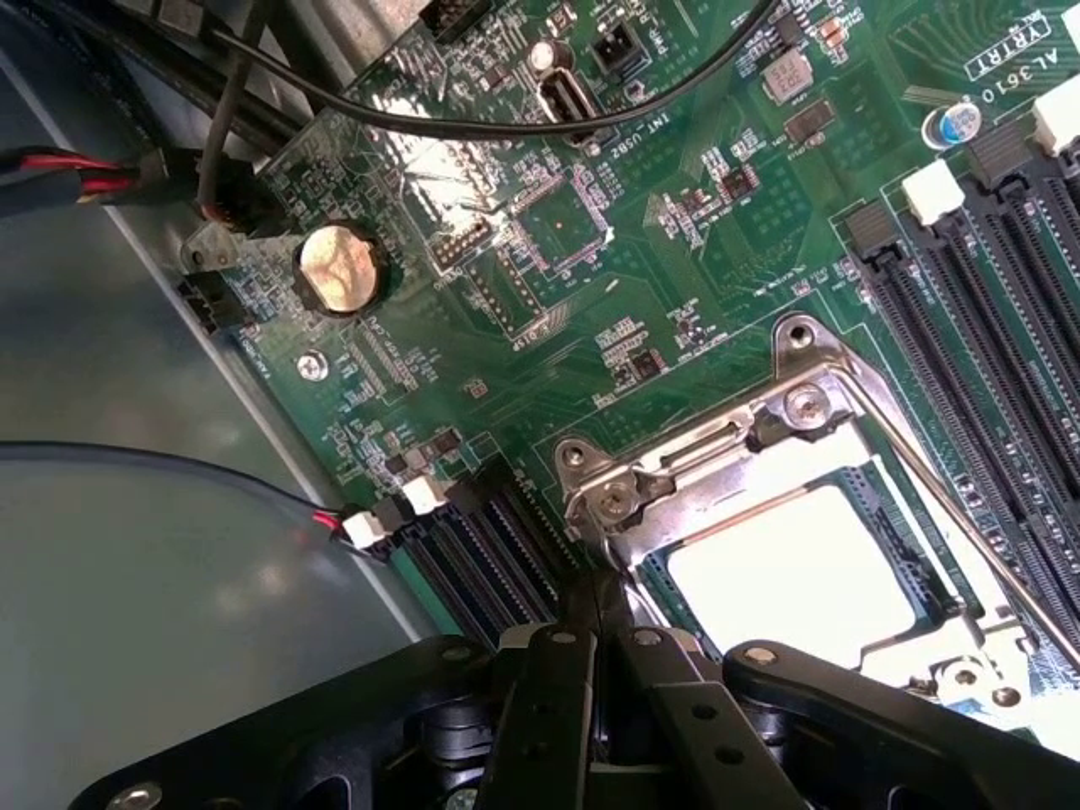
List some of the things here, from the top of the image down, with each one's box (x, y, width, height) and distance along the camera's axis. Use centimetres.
- black cable: [209, 0, 574, 140], 11.6 cm
- black cable: [196, 0, 79, 221], 13.0 cm
- green circuit board: [186, 0, 894, 523], 14.3 cm
- black cable: [32, 0, 268, 155], 16.0 cm
- black cable: [0, 169, 83, 50], 12.0 cm
- black memory slot: [970, 181, 110, 231], 12.0 cm
- black memory slot: [918, 214, 162, 302], 12.4 cm
- black memory slot: [871, 255, 209, 388], 13.2 cm
- silver screw: [297, 349, 32, 34], 16.9 cm
- silver screw: [785, 383, 47, 47], 13.4 cm
- black cable: [0, 442, 339, 74], 12.1 cm
- silver screw: [599, 484, 34, 36], 15.3 cm
- black memory slot: [403, 533, 97, 113], 17.6 cm
- silver screw: [744, 648, 34, 19], 10.4 cm

